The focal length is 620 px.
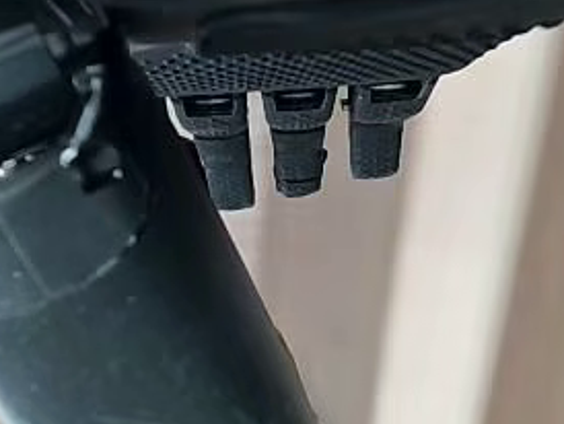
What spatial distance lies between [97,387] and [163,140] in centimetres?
2.6

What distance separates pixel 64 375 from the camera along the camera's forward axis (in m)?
0.061

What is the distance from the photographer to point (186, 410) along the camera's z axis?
0.066 metres

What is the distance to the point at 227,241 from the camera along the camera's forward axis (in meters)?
0.073

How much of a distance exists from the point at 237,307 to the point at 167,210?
0.015 meters

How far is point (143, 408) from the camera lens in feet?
0.211

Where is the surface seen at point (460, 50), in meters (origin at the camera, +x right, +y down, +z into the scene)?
(0.022, -0.020, 0.080)

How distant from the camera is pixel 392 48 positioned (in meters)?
0.077

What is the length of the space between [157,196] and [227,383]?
2.2 cm

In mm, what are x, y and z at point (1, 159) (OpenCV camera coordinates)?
(-27, -5, 57)

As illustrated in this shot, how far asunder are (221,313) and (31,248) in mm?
21

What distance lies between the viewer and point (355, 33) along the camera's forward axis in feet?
0.227

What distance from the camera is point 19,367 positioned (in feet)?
0.195

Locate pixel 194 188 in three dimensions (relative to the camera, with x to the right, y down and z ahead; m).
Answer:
(-0.010, -0.003, 0.068)

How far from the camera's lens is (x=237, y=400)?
6.9 cm

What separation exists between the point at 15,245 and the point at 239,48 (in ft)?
0.105

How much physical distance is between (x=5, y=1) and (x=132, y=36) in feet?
0.040

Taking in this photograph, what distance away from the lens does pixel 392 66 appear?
0.086 m
